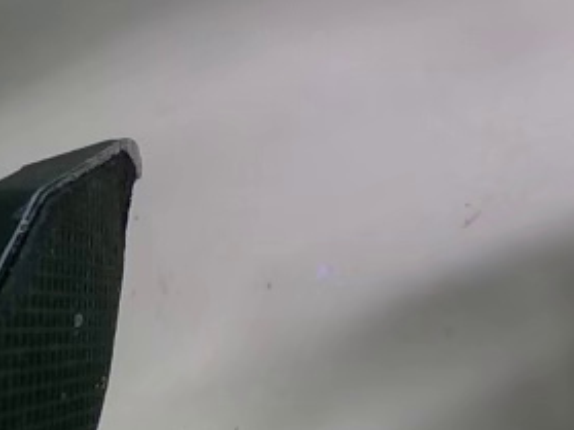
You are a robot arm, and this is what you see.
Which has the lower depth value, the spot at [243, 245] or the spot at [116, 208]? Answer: spot at [116, 208]
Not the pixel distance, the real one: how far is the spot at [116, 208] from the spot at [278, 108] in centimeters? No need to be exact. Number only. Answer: 17
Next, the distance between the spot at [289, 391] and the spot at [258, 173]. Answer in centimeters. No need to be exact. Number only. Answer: 7
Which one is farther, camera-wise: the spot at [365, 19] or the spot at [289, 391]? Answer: spot at [365, 19]
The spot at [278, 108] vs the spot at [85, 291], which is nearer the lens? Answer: spot at [85, 291]
